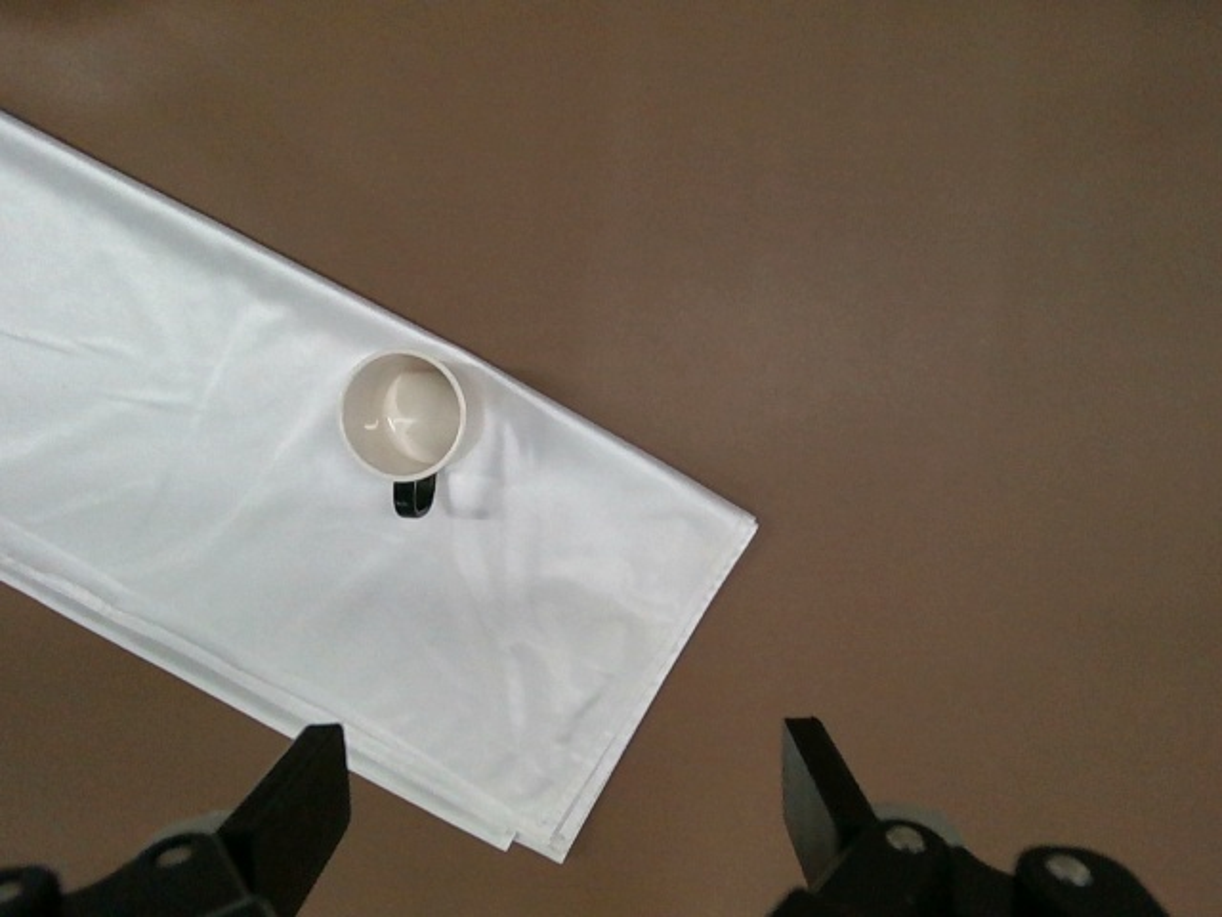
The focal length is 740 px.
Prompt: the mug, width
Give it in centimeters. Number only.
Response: 9.6

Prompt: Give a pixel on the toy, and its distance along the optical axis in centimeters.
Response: No toy in this image

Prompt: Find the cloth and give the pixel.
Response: (231, 497)

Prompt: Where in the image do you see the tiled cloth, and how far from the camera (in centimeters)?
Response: No tiled cloth in this image

